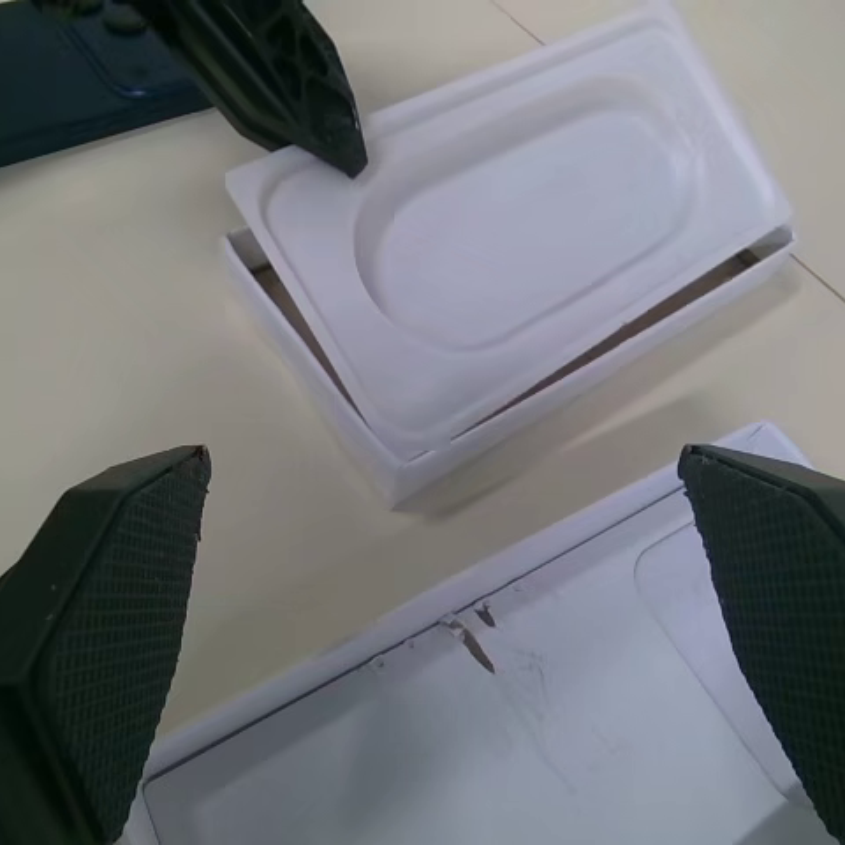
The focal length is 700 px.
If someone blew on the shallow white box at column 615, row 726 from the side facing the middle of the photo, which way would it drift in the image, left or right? right
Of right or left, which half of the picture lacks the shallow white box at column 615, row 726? left
